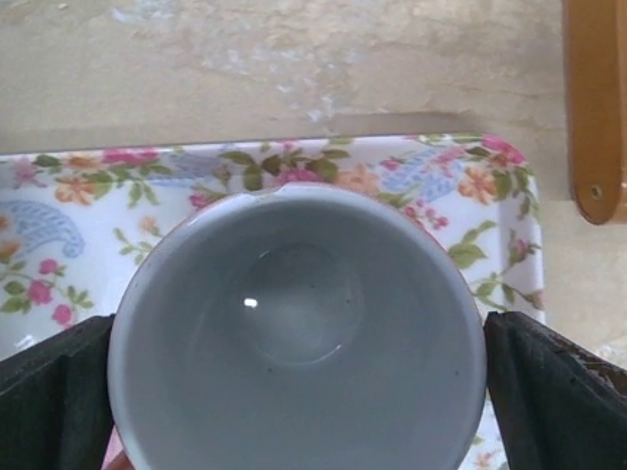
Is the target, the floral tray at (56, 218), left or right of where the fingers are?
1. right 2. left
2
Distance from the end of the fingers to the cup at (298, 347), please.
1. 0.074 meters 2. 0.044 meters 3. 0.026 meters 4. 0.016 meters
3
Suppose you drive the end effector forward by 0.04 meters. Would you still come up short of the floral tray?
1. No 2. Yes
2
